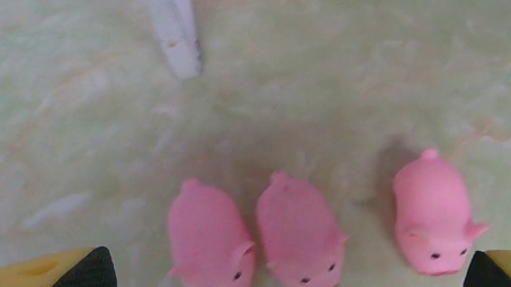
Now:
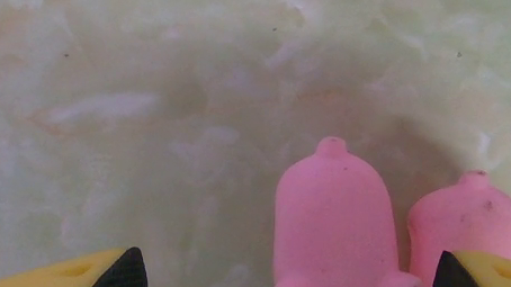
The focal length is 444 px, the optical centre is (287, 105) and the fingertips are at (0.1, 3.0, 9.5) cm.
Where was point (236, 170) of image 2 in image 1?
[148, 223]
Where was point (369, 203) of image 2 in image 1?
[217, 208]
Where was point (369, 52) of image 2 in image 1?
[216, 125]
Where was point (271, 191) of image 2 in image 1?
[166, 223]
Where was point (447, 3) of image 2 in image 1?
[258, 80]
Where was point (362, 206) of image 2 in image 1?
[213, 211]
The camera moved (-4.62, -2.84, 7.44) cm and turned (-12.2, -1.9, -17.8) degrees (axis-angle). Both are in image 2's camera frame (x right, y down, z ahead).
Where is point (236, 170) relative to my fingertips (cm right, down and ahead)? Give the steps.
Same point in image 1: (148, 223)
Lens distortion: small
Without the rotation = (148, 223) rotated by (12.2, 1.9, 17.8) degrees = (153, 83)
Disparity in y = 83 − 170 = -87 px
Pixels from centre = 83 − 105 = -22 px
Depth = (focal length × move down − pixels from centre × move ahead) / disparity = (444 × (-2.84) − (-22) × 7.44) / (-87) = (-1260.96 − (-163.68)) / (-87) = -1097.28 / (-87) = 12.6 cm
Right of the camera = (x − centre x) × depth / focal length = (236 − 287) × 12.6 / 444 = -1.4 cm
Down from the camera = (y − centre y) × depth / focal length = (170 − 105) × 12.6 / 444 = 1.8 cm
Offset = (right, down, depth) − fingertips = (-1.4, 1.8, 12.6) − (0.1, 3.0, 9.5) = (-1.5, -1.2, 3.1) cm
Is that point where the fingertips would close? no
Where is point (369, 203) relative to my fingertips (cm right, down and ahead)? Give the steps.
Same point in image 1: (217, 208)
Lens distortion: small
Without the rotation = (217, 208) rotated by (12.2, 1.9, 17.8) degrees = (220, 90)
Disparity in x = 220 − 369 = -149 px
Pixels from centre = 220 − 287 = -67 px
Depth = (focal length × move right − pixels from centre × move ahead) / disparity = (444 × (-4.62) − (-67) × 7.44) / (-149) = (-2051.28 − (-498.48)) / (-149) = -1552.8 / (-149) = 10.4 cm
Right of the camera = (x − centre x) × depth / focal length = (369 − 287) × 10.4 / 444 = 1.9 cm
Down from the camera = (y − centre y) × depth / focal length = (203 − 105) × 10.4 / 444 = 2.3 cm
Offset = (right, down, depth) − fingertips = (1.9, 2.3, 10.4) − (0.1, 3.0, 9.5) = (1.8, -0.7, 0.9) cm
Is that point where the fingertips would close? maybe
